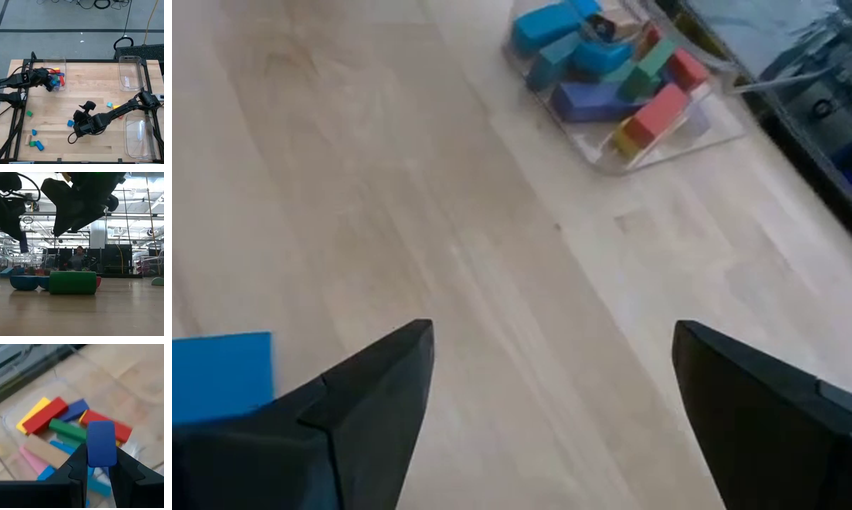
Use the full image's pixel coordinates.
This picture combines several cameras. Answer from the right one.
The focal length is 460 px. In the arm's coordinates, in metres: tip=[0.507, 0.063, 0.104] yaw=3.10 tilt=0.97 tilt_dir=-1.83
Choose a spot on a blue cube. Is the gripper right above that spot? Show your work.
Blue cube: at (204, 375)
Spot straight below the gripper: (459, 431)
Gap right in the image ≈ -0.095 m
Gap up in the image ≈ 0.005 m
Image right, in the arm's axes = (cos(yaw), sin(yaw)) = (cos(3.10), sin(3.10)) = (-0.999, 0.042)
Image up, in the arm's axes = (-sin(yaw), cos(yaw)) = (-0.042, -0.999)
Move = gap right · image right + gap up · image up = -0.095 · (-0.999, 0.042) + 0.005 · (-0.042, -0.999) = (0.095, -0.009) m
New position = tip + move = (0.507, 0.063) + (0.095, -0.009) = (0.602, 0.054) m
Length of the move = √(0.095² + (-0.009)²) = 0.095 m
Lined up (within 0.02 m)? 0.095 ≥ 0.02, so no
